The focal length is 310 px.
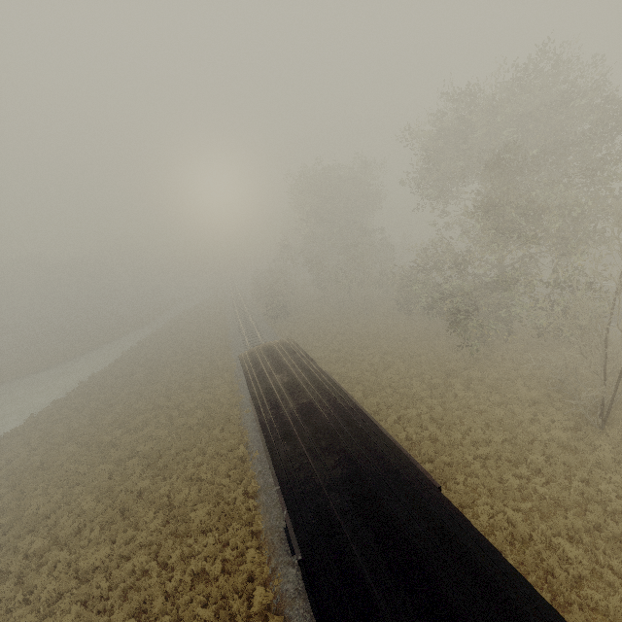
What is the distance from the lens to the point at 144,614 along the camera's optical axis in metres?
11.0

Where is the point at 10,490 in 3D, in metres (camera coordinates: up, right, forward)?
(-11.11, -18.63, 19.27)

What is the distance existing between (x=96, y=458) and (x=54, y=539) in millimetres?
5429

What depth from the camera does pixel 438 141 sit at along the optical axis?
1950 centimetres

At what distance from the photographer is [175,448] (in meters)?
19.9

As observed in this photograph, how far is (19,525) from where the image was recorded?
53.2 ft

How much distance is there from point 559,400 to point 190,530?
20032 mm

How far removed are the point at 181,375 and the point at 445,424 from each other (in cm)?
2460

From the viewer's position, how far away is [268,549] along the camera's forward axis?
12148mm

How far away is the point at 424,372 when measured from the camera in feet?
74.2

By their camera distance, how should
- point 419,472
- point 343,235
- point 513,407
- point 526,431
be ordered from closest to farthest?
1. point 419,472
2. point 526,431
3. point 513,407
4. point 343,235

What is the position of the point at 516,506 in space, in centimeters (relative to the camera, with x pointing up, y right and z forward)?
(-747, 784, 1187)

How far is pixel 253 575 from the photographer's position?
38.1ft

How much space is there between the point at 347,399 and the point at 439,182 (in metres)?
19.8

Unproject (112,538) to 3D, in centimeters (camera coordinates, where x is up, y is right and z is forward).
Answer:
(-1059, -924, 1445)

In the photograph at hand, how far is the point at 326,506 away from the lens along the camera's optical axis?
7402mm

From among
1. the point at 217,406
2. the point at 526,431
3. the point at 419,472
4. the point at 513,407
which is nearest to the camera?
the point at 419,472

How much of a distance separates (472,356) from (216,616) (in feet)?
68.7

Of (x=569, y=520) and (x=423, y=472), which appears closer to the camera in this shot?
(x=423, y=472)

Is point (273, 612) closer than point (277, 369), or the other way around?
point (273, 612)

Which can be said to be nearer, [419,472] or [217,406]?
[419,472]

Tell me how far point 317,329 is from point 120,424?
20.5 meters

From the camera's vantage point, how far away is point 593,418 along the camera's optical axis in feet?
48.7
